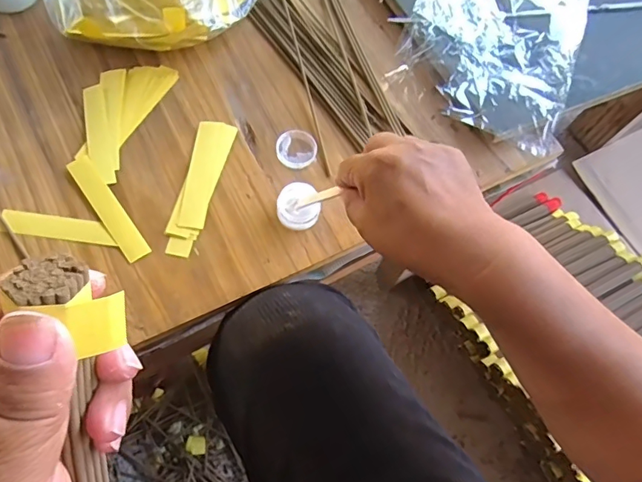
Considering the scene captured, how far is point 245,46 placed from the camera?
487 millimetres

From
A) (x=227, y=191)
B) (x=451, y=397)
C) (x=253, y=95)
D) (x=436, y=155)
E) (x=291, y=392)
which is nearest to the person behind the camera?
(x=436, y=155)

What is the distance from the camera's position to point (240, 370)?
1.123 ft

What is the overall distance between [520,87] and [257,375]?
1.232ft

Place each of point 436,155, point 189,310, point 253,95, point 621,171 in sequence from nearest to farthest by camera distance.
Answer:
point 436,155, point 189,310, point 253,95, point 621,171

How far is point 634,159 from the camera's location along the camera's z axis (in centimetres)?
97.5

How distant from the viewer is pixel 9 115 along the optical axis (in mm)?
420

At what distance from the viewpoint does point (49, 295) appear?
11.9cm

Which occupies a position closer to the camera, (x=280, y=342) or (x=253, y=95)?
(x=280, y=342)

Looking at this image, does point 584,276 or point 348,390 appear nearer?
point 348,390

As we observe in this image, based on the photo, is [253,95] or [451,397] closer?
[253,95]

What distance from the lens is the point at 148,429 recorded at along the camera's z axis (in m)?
0.712

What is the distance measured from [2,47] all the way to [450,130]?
45.4cm

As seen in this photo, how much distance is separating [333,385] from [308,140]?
8.91 inches

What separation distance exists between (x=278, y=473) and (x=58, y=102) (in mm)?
383

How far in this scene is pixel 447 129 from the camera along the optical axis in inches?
18.65

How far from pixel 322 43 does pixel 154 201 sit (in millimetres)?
245

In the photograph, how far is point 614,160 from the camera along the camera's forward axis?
970 millimetres

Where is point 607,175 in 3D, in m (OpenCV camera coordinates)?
(0.563, -0.128, 0.964)

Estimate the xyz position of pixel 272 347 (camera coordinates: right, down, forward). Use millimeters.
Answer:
(-35, 77, 337)

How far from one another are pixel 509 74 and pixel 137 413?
0.685 m

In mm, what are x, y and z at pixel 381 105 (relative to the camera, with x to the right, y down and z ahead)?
(59, -135, 471)

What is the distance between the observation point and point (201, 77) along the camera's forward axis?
46.5cm
